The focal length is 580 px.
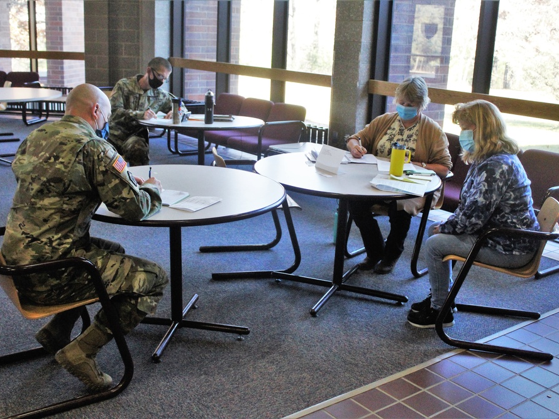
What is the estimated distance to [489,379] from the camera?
247 centimetres

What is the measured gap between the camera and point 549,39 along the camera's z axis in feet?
14.0

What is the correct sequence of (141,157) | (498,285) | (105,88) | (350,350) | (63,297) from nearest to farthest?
1. (63,297)
2. (350,350)
3. (498,285)
4. (141,157)
5. (105,88)

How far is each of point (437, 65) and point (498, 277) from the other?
2176mm

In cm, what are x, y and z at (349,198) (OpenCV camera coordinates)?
(33, -5, 275)

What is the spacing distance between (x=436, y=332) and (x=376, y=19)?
316 cm

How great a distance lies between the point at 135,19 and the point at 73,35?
7.67 ft

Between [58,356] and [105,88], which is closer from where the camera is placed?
[58,356]

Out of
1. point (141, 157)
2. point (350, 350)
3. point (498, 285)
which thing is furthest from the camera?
point (141, 157)

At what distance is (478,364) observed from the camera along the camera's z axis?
2582mm

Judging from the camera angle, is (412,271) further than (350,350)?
Yes

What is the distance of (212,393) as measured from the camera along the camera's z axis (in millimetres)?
2282

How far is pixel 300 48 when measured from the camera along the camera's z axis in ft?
20.8

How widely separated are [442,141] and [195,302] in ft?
5.76

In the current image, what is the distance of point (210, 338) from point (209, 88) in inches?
240

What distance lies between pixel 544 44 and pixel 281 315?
2948 millimetres

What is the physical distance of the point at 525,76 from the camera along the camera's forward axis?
440cm

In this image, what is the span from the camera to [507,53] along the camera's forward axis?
4448 mm

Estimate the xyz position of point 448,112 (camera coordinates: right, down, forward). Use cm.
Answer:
(149, -85, 511)

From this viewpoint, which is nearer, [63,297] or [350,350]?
[63,297]

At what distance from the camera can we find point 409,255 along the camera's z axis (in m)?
3.90

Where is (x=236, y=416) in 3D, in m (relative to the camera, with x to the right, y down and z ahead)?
(-0.16, 0.77, 2.15)

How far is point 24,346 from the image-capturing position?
2.58 metres
